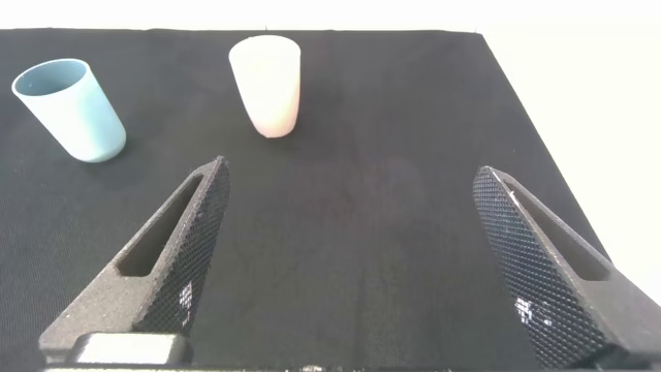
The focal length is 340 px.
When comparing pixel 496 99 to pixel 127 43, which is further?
pixel 127 43

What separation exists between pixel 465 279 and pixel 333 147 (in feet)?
0.719

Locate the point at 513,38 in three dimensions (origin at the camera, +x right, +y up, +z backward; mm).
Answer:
(340, 276, -607)

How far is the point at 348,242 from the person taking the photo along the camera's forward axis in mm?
349

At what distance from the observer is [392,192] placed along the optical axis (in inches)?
15.33

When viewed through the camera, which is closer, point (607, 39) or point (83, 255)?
point (83, 255)

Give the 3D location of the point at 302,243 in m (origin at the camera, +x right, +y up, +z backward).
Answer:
(-0.027, -0.055, -0.347)

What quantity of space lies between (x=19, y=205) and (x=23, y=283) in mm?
109

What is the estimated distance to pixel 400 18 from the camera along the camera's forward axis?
0.625 metres

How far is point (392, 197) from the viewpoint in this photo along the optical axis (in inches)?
15.17

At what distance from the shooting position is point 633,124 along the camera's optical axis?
1.529 feet

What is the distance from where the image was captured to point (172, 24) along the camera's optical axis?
2.061 ft

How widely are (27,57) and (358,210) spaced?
24.90 inches

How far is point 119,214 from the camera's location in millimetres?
363

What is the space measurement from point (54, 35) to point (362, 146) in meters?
0.621

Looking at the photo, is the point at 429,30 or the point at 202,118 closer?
the point at 202,118

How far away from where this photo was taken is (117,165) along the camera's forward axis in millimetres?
408

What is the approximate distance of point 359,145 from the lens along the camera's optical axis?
1.433ft

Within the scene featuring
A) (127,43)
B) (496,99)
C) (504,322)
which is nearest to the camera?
(504,322)

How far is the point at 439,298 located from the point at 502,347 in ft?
0.210

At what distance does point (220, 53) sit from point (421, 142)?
1.232 ft

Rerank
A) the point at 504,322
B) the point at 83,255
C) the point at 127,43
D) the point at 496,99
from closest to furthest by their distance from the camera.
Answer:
the point at 504,322
the point at 83,255
the point at 496,99
the point at 127,43

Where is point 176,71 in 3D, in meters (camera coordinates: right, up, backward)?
(-0.244, 0.189, -0.535)
